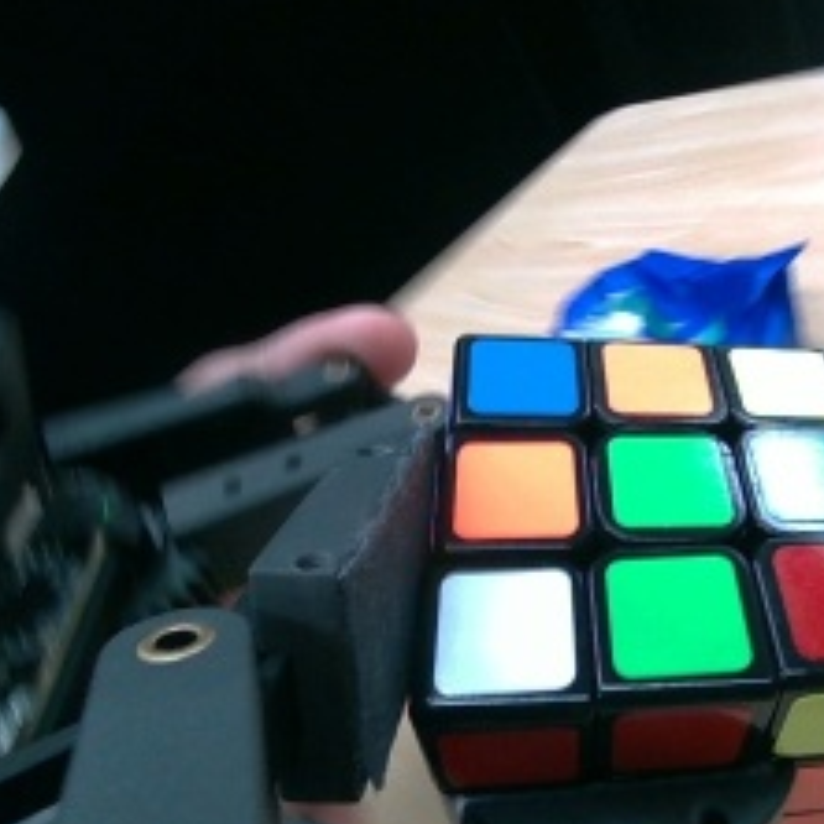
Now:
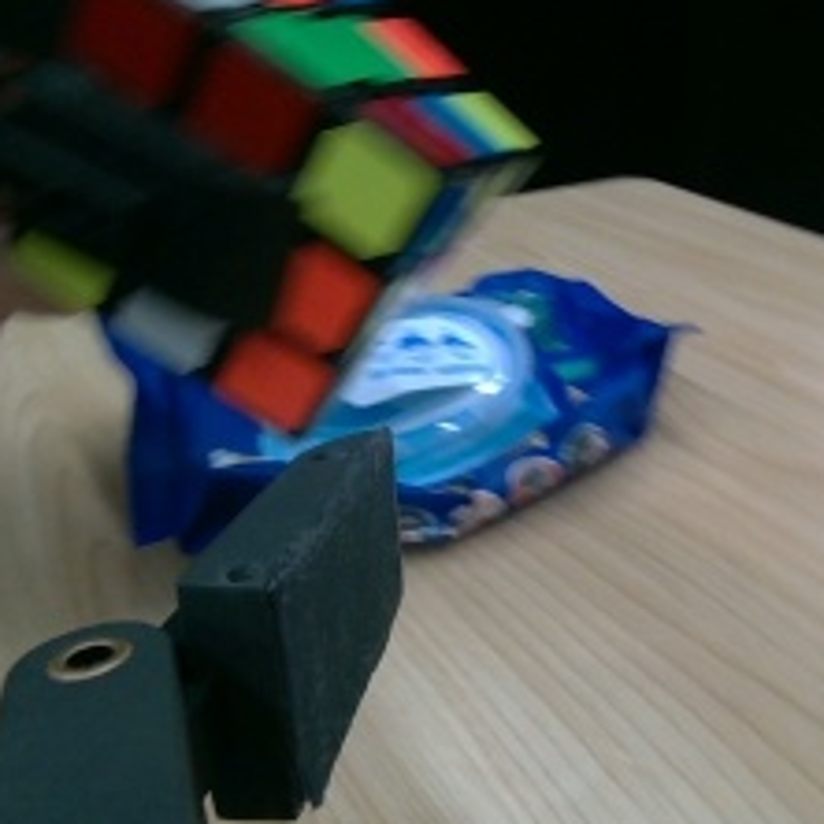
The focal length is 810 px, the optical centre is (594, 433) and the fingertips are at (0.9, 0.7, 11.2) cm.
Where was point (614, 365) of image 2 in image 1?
[749, 321]
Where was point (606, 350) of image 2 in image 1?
[728, 309]
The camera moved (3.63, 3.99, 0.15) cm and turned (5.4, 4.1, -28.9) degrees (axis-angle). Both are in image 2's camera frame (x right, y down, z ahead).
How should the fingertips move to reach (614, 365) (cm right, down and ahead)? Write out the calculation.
Match in image 1: (749, 321)
Lens distortion: small
With the camera's turn undone = (749, 321) rotated by (-5.4, -4.1, 28.9) degrees = (707, 469)
Disparity in y = 469 - 365 = 104 px
Pixels from centre = 469 - 433 = 36 px
Depth = (focal length · move down - pixels from centre · move ahead) / disparity = (810 · 3.99 - 36 · 0.15) / 104 = (3231.9 - 5.4) / 104 = 3226.5 / 104 = 31.0 cm
Right of the camera = (x - centre x) · depth / focal length = (614 - 594) · 31.0 / 810 = 0.8 cm
Down from the camera = (y - centre y) · depth / focal length = (365 - 433) · 31.0 / 810 = -2.6 cm
Offset = (right, down, depth) - fingertips = (0.8, -2.6, 31.0) - (0.9, 0.7, 11.2) = (-0.1, -3.3, 19.8) cm
Between the fingers? no
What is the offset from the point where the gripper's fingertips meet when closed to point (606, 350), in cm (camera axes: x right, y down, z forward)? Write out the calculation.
Match in image 1: (728, 309)
Lens distortion: small
With the camera's turn undone = (728, 309) rotated by (-5.4, -4.1, 28.9) degrees = (694, 448)
Disparity in y = 448 - 350 = 98 px
Pixels from centre = 448 - 433 = 15 px
Depth = (focal length · move down - pixels from centre · move ahead) / disparity = (810 · 3.99 - 15 · 0.15) / 98 = (3231.9 - 2.25) / 98 = 3229.65 / 98 = 33.0 cm
Right of the camera = (x - centre x) · depth / focal length = (606 - 594) · 33.0 / 810 = 0.5 cm
Down from the camera = (y - centre y) · depth / focal length = (350 - 433) · 33.0 / 810 = -3.4 cm
Offset = (right, down, depth) - fingertips = (0.5, -3.4, 33.0) - (0.9, 0.7, 11.2) = (-0.4, -4.1, 21.8) cm
Between the fingers? no
